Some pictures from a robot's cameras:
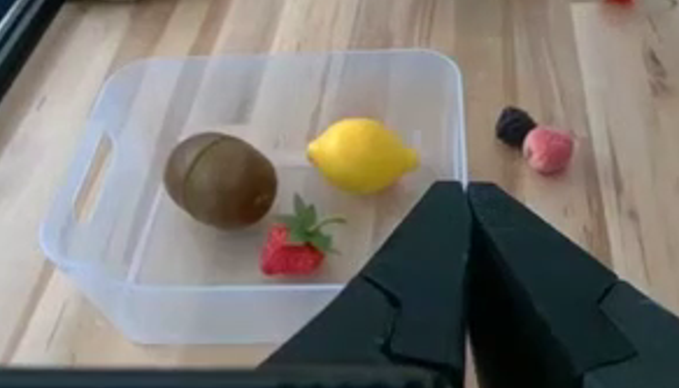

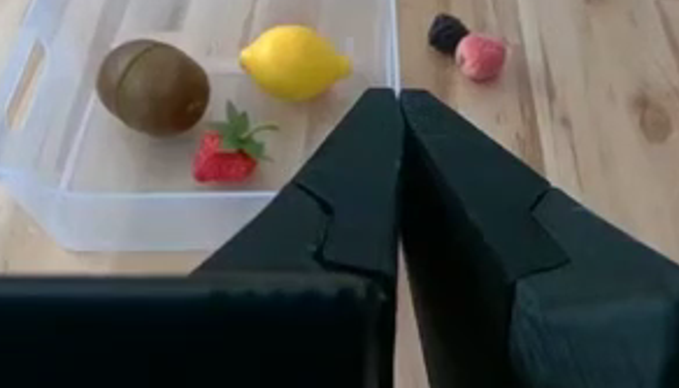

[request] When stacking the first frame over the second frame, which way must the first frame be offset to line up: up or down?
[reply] up
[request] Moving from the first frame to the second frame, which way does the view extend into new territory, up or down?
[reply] down
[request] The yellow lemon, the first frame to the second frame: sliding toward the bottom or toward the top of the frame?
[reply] toward the top
